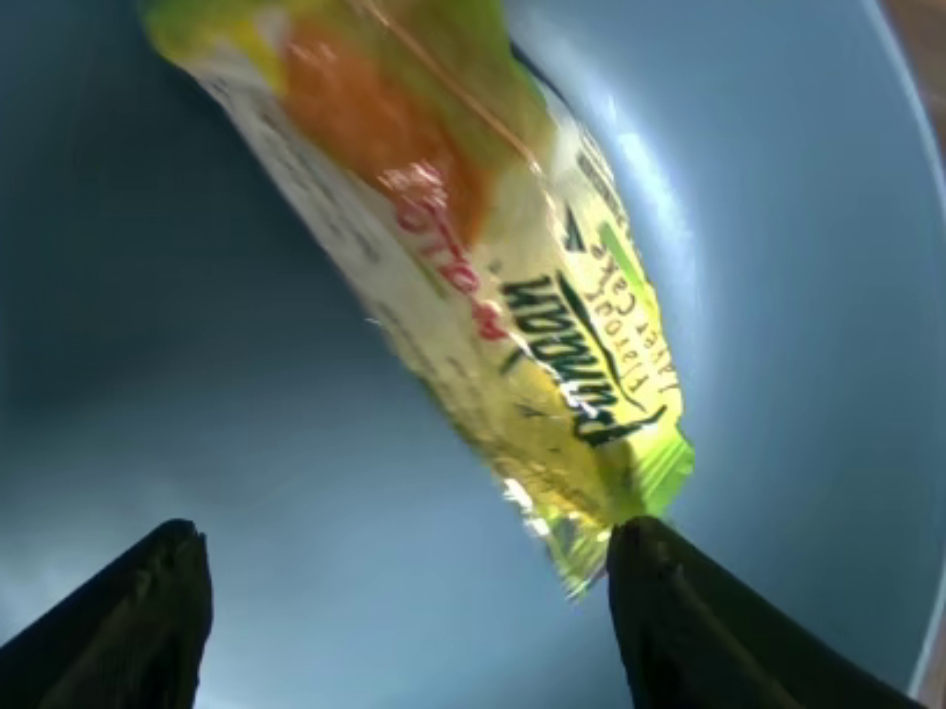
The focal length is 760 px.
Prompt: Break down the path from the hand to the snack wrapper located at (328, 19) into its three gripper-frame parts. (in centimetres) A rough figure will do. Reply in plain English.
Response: 1 centimeter left, 6 centimeters up and 4 centimeters forward, relative to the hand.

